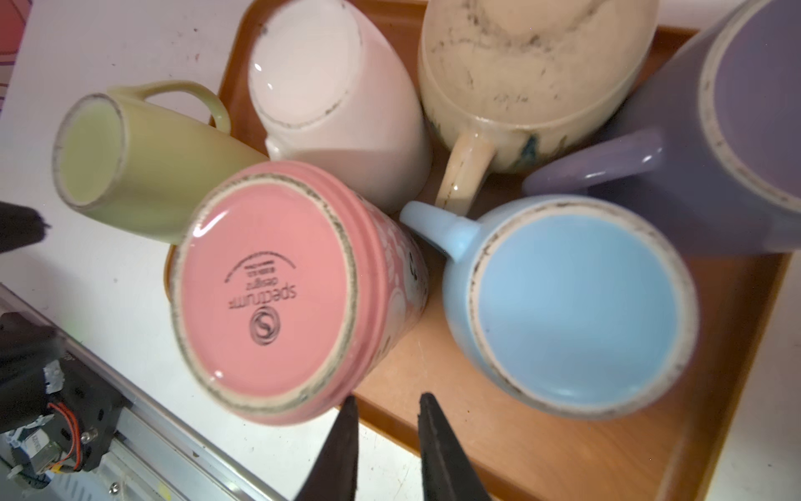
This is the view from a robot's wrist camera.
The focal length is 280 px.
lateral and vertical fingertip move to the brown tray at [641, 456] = 142 millimeters to the right and 78 millimeters down
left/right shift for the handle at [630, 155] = 89 millimeters to the right
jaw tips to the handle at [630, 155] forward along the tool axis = 45 millimeters
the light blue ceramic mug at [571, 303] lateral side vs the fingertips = Right
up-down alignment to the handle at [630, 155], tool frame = 71 millimeters up
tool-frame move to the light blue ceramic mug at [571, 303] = 56 millimeters to the right, 36 millimeters up and 7 millimeters forward
